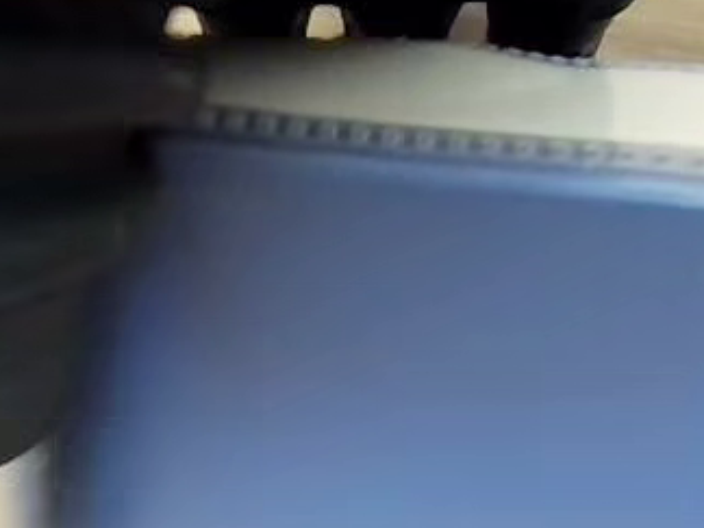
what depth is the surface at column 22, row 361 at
Maybe 6.5 cm.
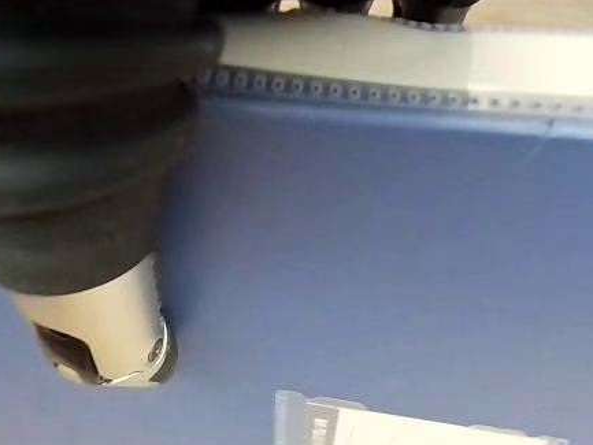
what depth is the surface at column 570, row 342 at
Maybe 10.2 cm.
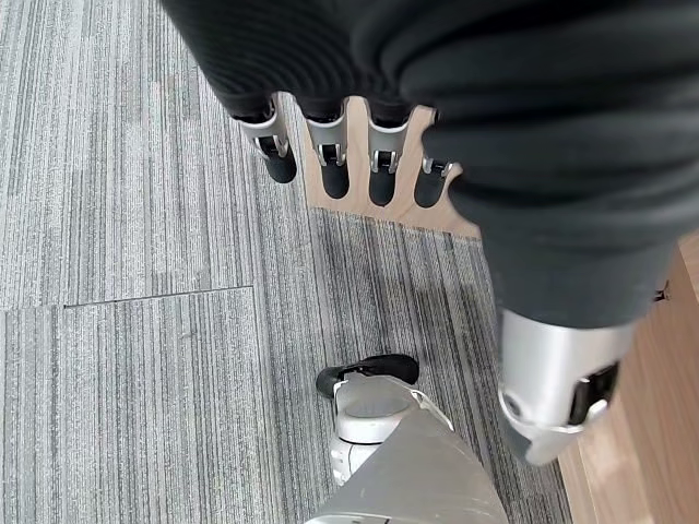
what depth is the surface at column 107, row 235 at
Maybe 63.4 cm.
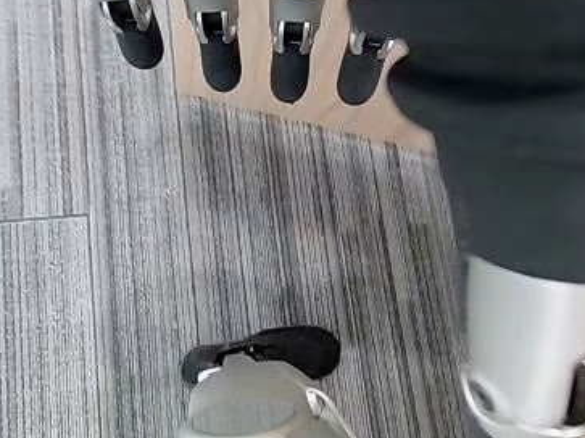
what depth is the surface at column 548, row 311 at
Maybe 6.8 cm.
